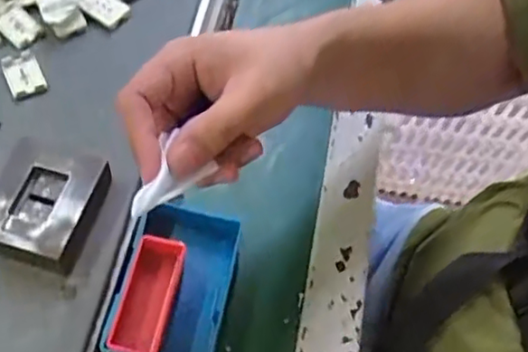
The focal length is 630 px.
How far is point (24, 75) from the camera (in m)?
0.50
